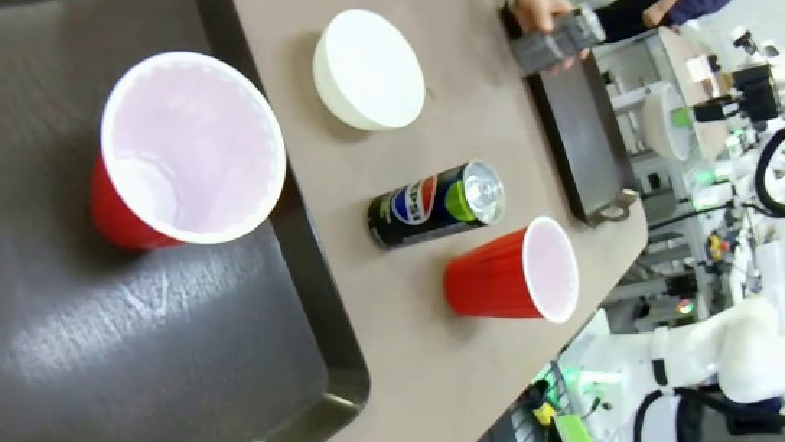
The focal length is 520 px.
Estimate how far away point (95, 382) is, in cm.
29.1
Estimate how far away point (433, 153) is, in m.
0.561
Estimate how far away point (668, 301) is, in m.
2.396
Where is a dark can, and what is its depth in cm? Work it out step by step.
Location: (437, 202)
Edges: (427, 178), (444, 235)
Size in pixels = sqrt((444 - 427)**2 + (235 - 178)**2) = 59 px
Real size ~ 4.8 cm
Distance from the camera = focal length * real size / size in pixels = 520 * 4.8 / 59 = 42.3 cm
